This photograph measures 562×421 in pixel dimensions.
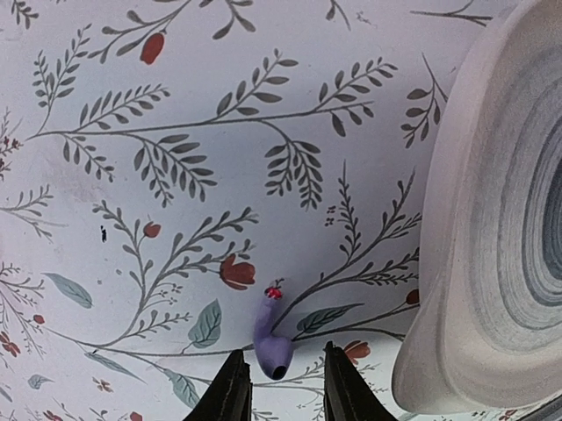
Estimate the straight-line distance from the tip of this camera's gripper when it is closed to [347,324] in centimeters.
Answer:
2.6

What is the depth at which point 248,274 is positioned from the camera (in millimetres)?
98

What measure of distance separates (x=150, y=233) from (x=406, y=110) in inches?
3.67

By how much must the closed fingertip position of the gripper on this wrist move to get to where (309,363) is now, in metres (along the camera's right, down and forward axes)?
(0.009, 0.009, 0.013)

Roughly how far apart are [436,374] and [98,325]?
0.424 feet

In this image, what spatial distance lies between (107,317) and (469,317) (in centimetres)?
14.2

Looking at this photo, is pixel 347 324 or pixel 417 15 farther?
pixel 347 324

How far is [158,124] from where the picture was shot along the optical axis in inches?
3.42

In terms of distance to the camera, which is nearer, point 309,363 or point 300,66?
point 300,66

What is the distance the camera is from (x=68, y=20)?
7.7 centimetres

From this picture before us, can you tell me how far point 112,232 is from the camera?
0.094m

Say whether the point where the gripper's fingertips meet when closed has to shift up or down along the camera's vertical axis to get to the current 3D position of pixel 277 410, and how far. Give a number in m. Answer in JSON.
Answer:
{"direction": "down", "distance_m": 0.038}

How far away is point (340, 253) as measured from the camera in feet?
0.317

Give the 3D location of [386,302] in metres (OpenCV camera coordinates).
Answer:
(0.038, 0.034, 0.101)

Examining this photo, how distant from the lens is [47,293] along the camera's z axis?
10.0cm

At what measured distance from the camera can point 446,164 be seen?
0.222ft

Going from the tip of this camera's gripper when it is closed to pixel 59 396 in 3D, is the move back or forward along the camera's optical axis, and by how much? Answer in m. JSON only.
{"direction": "forward", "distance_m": 0.023}

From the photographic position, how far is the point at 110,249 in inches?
3.77

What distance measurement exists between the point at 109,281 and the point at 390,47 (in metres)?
0.129

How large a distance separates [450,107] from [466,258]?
0.164 ft

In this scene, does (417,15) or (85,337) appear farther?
(85,337)

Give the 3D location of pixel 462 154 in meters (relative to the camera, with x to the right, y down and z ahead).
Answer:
(0.043, -0.013, 0.062)

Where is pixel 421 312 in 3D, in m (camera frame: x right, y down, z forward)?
(0.038, 0.028, 0.072)

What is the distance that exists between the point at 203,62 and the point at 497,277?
0.126m

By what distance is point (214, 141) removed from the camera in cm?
8.8
